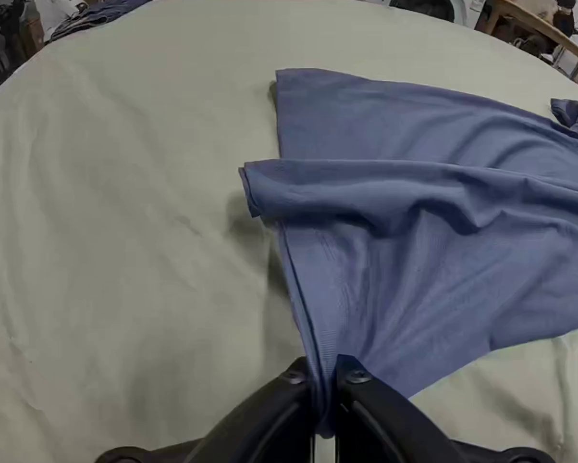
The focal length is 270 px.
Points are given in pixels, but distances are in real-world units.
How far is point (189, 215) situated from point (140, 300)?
0.060 m

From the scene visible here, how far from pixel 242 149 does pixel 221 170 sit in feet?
0.082

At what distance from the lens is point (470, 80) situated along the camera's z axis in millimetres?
320

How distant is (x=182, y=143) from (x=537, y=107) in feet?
1.818

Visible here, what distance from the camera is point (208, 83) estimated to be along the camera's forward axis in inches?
9.94

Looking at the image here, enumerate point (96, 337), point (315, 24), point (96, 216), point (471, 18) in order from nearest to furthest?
point (96, 337) < point (96, 216) < point (315, 24) < point (471, 18)

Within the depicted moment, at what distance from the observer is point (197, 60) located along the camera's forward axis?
28.7 cm

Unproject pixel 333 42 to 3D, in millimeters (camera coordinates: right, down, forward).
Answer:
(58, -281, 340)

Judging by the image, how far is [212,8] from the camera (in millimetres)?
471

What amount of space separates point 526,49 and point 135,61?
8.756 feet

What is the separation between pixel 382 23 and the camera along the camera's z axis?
451 mm

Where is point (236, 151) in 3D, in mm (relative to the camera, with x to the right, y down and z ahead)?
(-40, -60, 198)

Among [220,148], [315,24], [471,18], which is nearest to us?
[220,148]

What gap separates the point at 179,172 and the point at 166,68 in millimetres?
193

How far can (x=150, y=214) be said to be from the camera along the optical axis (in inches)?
6.52

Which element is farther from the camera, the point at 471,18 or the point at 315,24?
the point at 471,18

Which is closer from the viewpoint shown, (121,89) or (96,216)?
(96,216)

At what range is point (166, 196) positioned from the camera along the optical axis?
0.569 ft

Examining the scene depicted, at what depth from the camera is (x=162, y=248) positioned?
0.155 metres

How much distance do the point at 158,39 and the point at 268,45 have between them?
200 mm

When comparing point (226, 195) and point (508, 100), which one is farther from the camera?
point (508, 100)

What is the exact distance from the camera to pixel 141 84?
0.256m

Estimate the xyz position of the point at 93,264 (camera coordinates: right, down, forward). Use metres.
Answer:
(-0.123, 0.019, 0.145)
